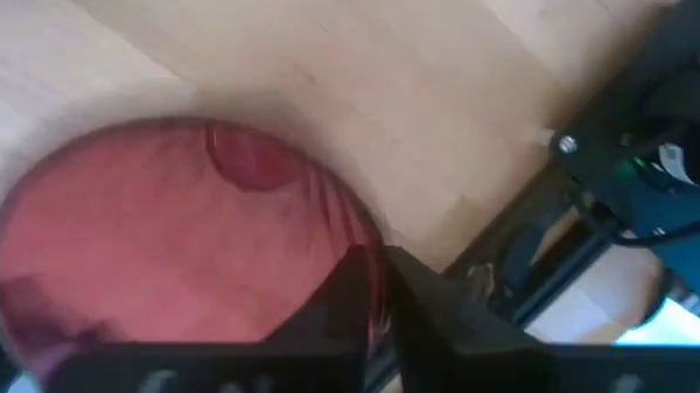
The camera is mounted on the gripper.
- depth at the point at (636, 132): 21.3 cm
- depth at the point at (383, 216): 26.1 cm
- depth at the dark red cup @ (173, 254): 19.5 cm
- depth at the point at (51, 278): 19.1 cm
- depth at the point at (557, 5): 22.0 cm
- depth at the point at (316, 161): 23.0 cm
